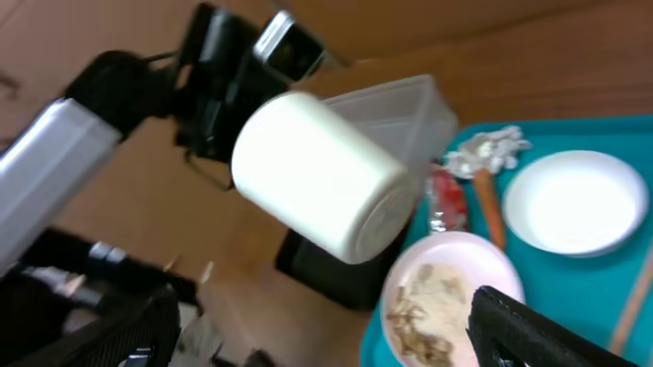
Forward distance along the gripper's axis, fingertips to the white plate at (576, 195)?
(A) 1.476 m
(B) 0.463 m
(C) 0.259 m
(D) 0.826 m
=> C
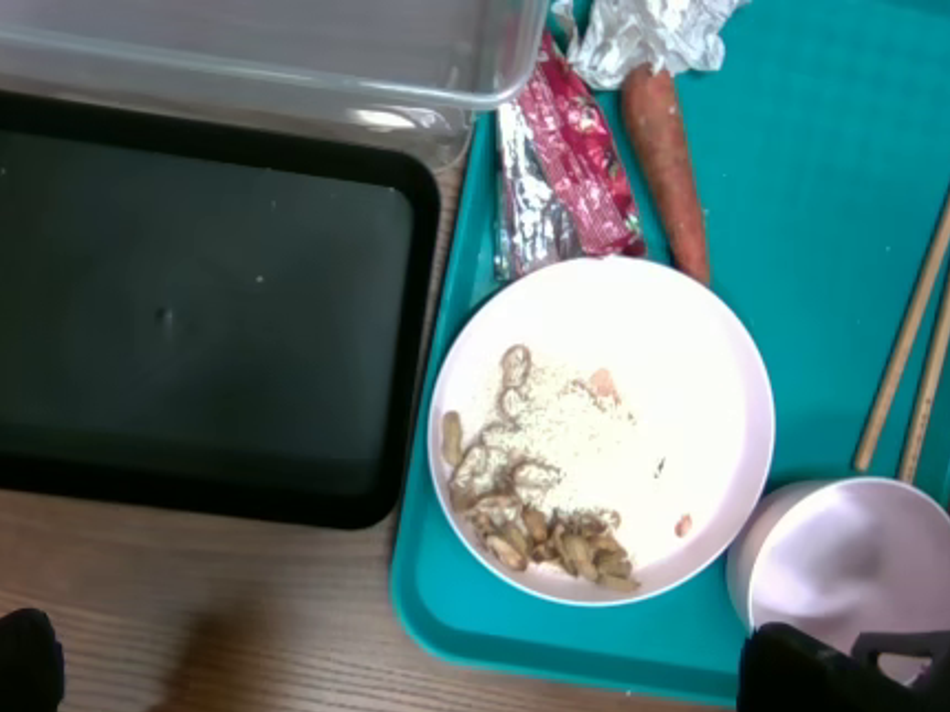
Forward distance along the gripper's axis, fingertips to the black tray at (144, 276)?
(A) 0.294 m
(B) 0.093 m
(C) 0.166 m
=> A
